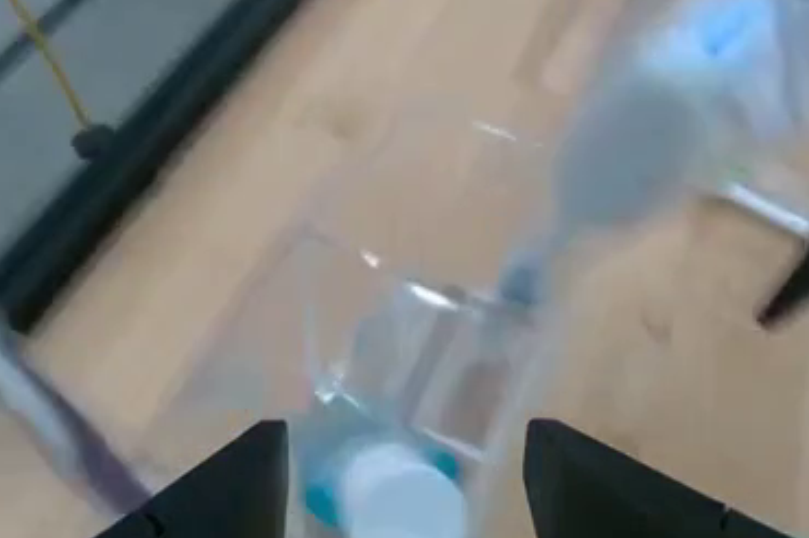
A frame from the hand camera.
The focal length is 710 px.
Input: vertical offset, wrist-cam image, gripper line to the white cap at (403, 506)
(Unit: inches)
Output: Roughly 0.7 inches down.
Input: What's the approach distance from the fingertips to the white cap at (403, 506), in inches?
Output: Estimated 0.4 inches.
